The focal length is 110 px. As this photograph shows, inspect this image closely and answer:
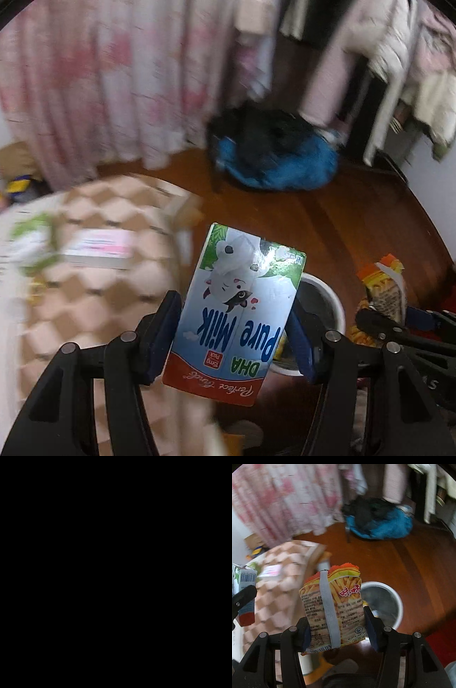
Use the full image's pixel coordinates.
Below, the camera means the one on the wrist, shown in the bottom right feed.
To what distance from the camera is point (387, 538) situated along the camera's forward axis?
0.836 metres

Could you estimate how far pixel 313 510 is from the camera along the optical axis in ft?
2.563

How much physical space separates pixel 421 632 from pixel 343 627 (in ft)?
2.529

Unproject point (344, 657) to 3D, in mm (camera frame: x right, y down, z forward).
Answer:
(7, 510, 525)

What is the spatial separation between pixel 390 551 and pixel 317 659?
89.6cm

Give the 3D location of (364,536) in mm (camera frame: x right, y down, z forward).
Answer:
(170, -331, 843)

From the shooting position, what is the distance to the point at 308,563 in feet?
1.405

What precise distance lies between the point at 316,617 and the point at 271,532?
3.399 feet

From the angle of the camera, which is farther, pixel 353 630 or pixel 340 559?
pixel 340 559

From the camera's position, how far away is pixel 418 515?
600 mm

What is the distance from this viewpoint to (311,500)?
0.707 m

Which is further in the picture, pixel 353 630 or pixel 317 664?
pixel 317 664

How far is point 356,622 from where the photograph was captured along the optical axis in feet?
0.298

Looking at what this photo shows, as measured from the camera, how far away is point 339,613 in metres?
0.088

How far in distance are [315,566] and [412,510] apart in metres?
0.928

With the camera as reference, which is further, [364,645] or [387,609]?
[364,645]

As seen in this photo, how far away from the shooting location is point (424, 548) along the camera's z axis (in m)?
0.810
